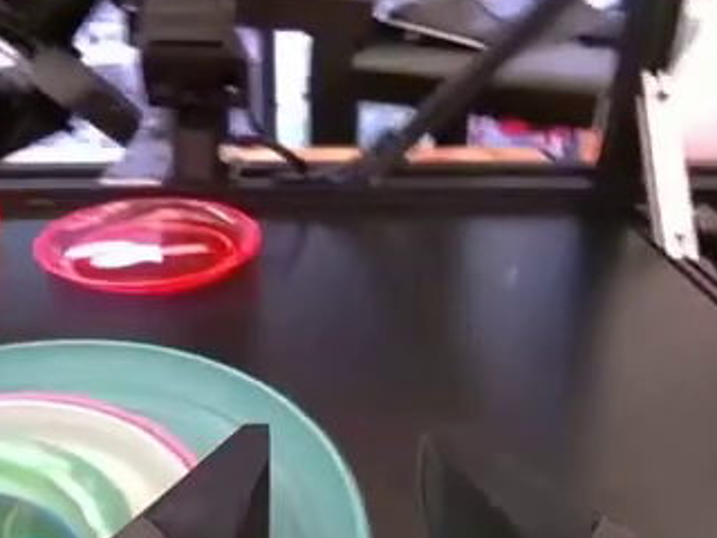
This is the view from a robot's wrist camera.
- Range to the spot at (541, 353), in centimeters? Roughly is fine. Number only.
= 43
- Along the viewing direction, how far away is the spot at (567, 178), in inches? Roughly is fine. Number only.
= 26
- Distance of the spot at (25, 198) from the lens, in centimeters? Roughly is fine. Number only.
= 60
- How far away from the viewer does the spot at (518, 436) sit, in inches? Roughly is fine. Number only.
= 14
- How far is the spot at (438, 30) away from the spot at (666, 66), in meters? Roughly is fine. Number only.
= 0.42
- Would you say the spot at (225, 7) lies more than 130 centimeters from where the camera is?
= no
